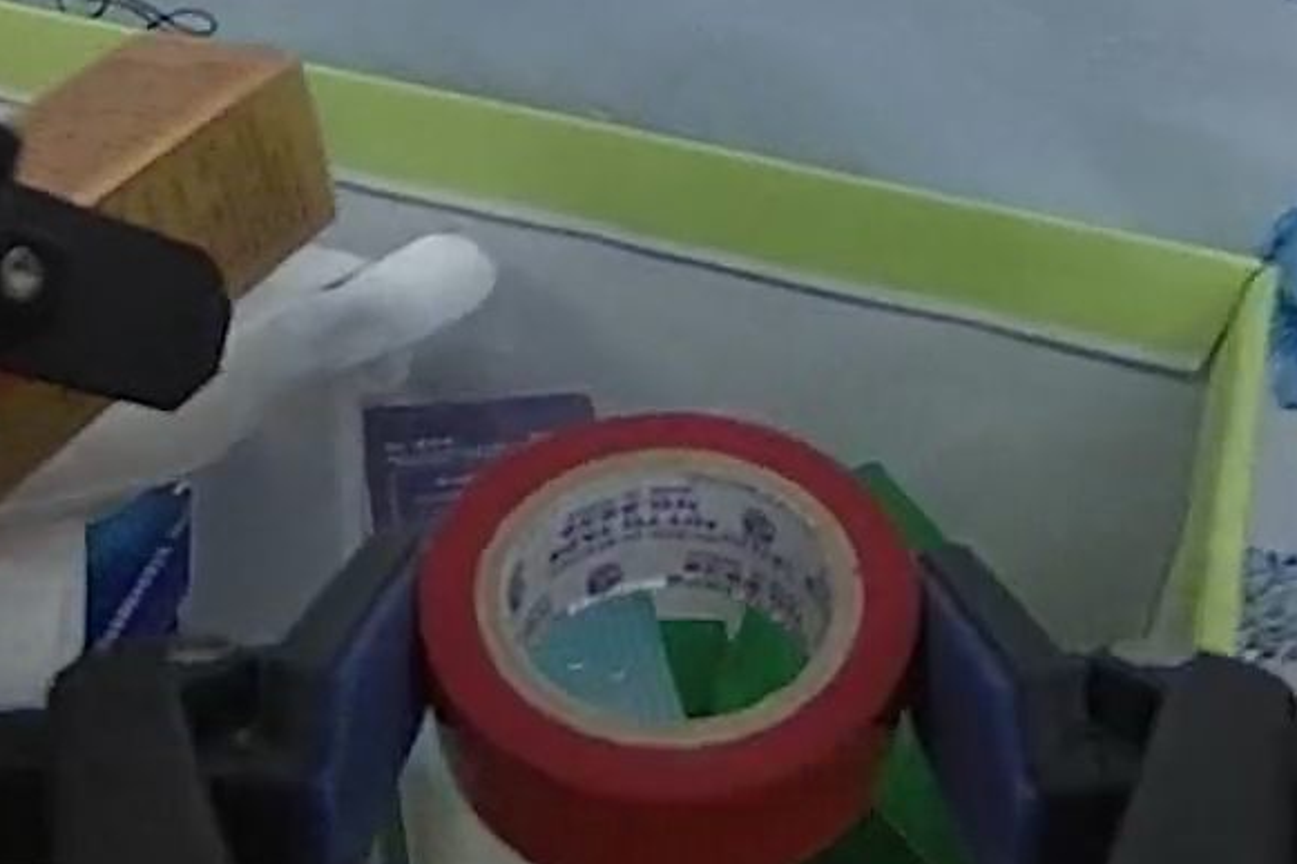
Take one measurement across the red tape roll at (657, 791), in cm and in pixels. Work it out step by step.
True size: about 3.6 cm
Edge pixels: (427, 656), (911, 656)
Size in pixels = 911 - 427 = 484 px
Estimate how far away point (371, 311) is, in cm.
26.0
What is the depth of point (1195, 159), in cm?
23.9
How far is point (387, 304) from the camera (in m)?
0.26
